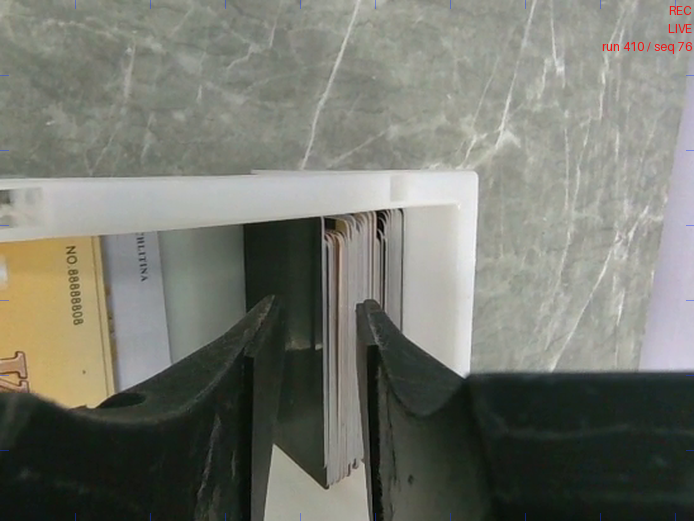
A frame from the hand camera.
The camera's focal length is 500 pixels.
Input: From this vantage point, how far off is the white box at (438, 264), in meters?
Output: 0.162 m
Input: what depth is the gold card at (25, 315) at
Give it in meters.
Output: 0.148 m
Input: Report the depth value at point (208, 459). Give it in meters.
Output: 0.067 m
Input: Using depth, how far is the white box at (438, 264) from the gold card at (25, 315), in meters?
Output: 0.128 m
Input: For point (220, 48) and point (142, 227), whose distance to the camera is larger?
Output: point (220, 48)
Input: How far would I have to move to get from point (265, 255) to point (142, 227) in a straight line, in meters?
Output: 0.081 m
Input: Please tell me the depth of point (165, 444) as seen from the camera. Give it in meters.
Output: 0.051 m
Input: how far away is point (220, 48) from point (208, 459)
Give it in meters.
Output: 0.156 m
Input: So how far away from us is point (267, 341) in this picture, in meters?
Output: 0.118 m
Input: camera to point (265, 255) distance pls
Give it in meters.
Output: 0.181 m
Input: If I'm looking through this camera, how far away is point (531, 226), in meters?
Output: 0.319 m
